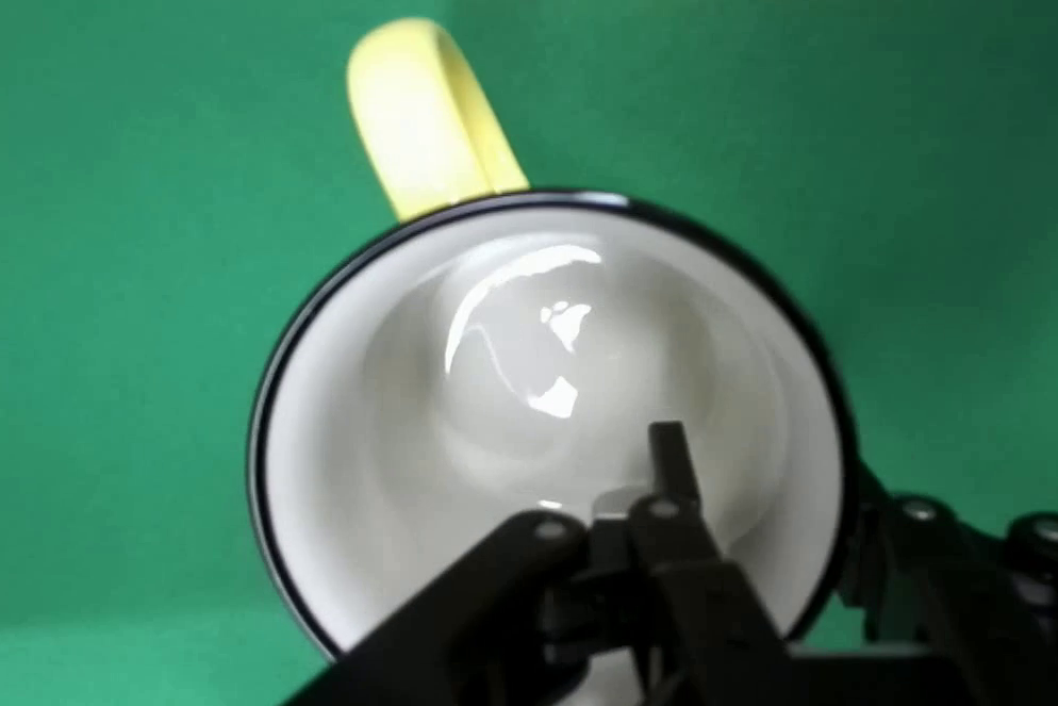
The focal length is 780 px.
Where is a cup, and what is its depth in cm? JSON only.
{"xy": [549, 317], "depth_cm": 19.1}
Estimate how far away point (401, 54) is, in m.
0.123
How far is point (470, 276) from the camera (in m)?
0.184
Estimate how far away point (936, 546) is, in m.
0.118
